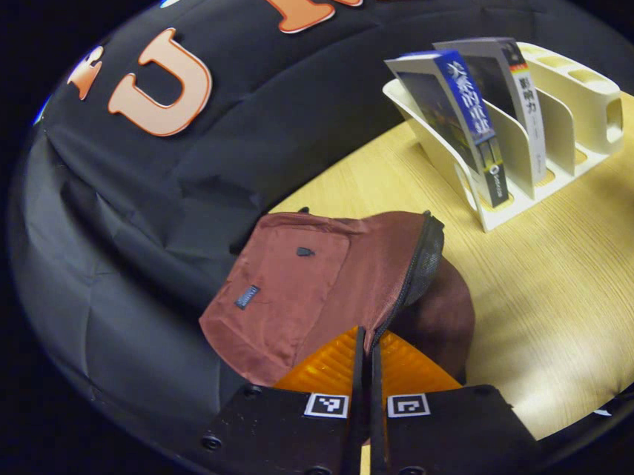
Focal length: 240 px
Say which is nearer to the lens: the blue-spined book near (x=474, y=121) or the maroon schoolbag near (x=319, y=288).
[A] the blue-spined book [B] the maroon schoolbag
A
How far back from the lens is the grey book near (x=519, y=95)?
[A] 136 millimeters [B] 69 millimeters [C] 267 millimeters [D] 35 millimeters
A
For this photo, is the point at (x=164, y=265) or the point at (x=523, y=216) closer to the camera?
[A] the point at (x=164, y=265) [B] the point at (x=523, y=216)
B
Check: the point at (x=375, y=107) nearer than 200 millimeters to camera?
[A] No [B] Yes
A
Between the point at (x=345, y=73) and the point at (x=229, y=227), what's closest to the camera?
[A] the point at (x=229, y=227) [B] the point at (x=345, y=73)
B
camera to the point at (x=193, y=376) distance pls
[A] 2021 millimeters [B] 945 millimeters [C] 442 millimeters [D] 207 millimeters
C
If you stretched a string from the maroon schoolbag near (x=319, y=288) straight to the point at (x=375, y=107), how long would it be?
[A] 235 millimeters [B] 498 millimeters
B
